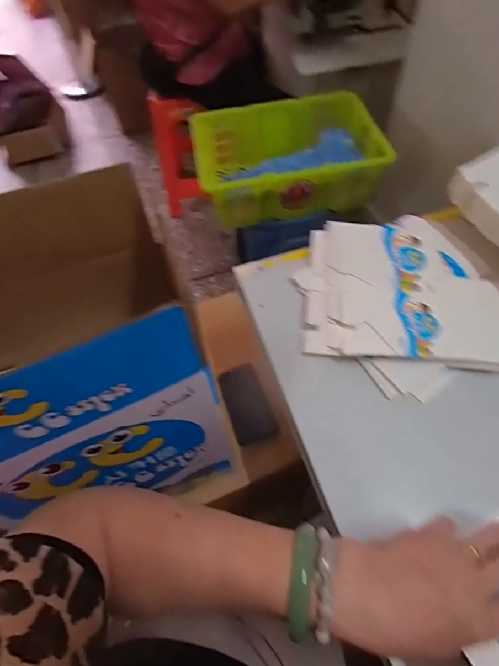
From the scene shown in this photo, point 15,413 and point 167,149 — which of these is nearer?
point 15,413

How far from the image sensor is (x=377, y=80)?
1091 millimetres

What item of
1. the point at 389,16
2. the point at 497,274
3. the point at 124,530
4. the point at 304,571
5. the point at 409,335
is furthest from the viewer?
the point at 389,16

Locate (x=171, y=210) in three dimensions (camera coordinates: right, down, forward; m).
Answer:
(-0.349, -0.551, 1.671)

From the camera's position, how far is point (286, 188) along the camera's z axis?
3.085ft

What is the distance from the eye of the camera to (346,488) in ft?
1.83

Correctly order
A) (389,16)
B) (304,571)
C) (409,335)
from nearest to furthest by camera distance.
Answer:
(304,571) < (409,335) < (389,16)

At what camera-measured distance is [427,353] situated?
471 mm

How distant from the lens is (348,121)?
3.531 ft

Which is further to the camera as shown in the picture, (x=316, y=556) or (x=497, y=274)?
(x=497, y=274)

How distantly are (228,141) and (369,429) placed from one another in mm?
938

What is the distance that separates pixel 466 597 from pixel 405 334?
0.986 feet

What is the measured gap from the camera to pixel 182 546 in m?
0.30

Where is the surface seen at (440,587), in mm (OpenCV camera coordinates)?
(138, 184, 268)

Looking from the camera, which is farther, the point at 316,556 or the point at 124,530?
the point at 124,530

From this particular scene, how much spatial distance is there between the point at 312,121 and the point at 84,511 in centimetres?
114.8

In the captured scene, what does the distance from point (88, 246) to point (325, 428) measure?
0.43 metres

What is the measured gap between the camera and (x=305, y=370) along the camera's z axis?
0.59 meters

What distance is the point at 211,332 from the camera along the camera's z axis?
31.65 inches

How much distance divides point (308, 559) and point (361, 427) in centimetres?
32.1

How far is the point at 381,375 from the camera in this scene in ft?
1.61

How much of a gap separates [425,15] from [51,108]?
6.113ft

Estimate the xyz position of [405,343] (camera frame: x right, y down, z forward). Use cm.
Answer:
(20.5, 1.3, 48.7)
